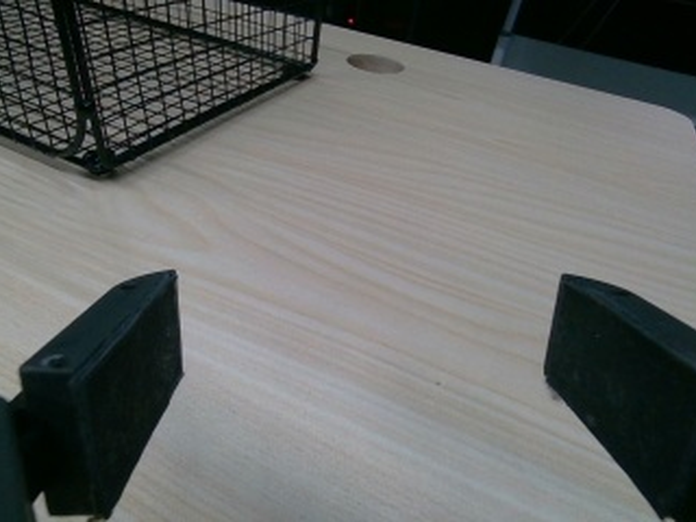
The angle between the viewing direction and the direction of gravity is 51 deg.
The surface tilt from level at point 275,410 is 0 deg.
